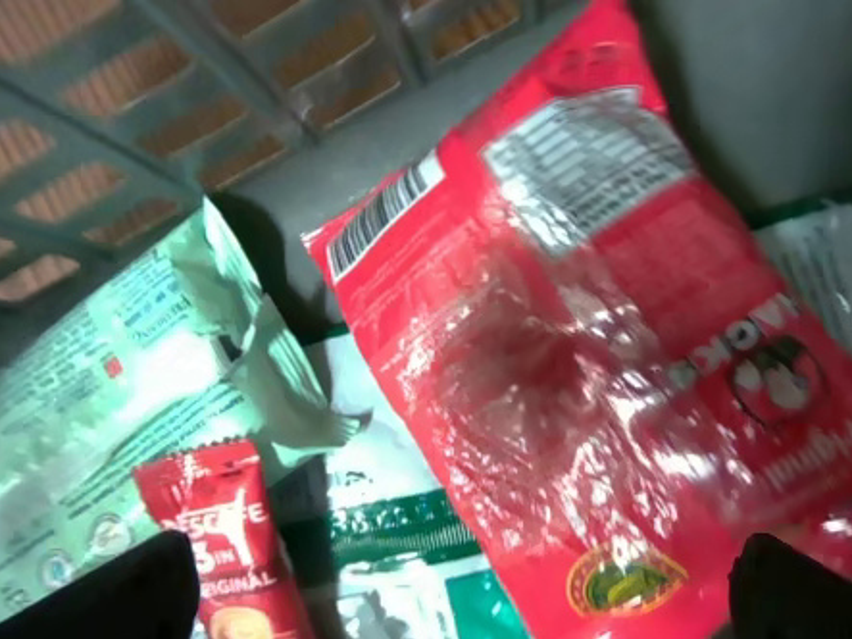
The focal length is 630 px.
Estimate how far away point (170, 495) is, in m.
0.161
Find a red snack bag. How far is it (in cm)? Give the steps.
Position in the image: (610, 385)
Endpoints: (488, 555), (799, 304)
Apparent size = sqrt((799 - 488)^2 + (555 - 304)^2) = 400 px
Physical size: about 9.1 cm
Depth = focal length * physical size / apparent size = 630 * 9.1 / 400 = 14.3 cm
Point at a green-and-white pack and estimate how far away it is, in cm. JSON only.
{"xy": [397, 559], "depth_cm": 17.9}
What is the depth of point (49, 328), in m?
0.190
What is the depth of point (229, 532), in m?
0.159
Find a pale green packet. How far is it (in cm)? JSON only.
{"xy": [81, 434], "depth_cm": 17.3}
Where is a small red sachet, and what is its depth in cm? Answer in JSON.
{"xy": [233, 576], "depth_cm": 16.1}
